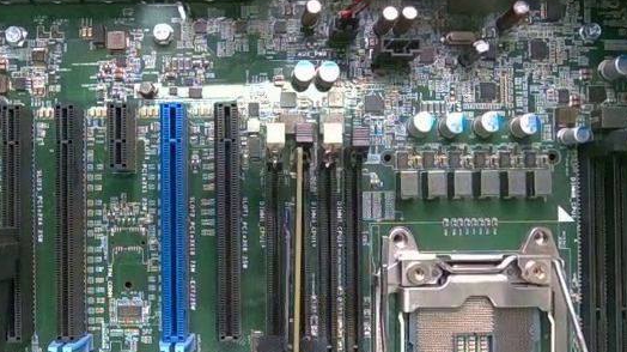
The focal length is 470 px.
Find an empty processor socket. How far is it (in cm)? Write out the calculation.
Pixel: (468, 349)
Endpoints: (394, 333), (567, 330)
Apparent size = √((567 - 394)² + (333 - 330)²) = 173 px
Actual size ≈ 6.9 cm
Distance = focal length · actual size / apparent size = 470 · 6.9 / 173 = 18.7 cm
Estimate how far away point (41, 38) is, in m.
0.19
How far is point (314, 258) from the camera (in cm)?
18.6
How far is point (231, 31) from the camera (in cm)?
18.9
